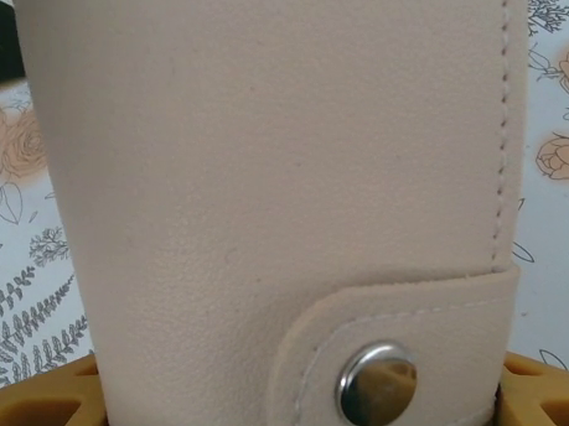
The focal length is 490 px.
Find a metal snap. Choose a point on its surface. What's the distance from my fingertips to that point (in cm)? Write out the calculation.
Where the fingertips would meet: pixel (309, 372), depth ≈ 9.4 cm
Metal snap: pixel (377, 382), depth ≈ 5.6 cm
Forward = object depth − fingertip depth = 5.6 − 9.4 = -3.8 cm
Right of the fingertips ≈ 0.8 cm
Down from the fingertips ≈ -1.3 cm
Total distance = √(forward² + right² + down²) = √((-3.8)² + 0.8² + (-1.3)²) = 4.1 cm
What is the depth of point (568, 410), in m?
0.07
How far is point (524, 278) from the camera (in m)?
0.15
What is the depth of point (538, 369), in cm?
7.9
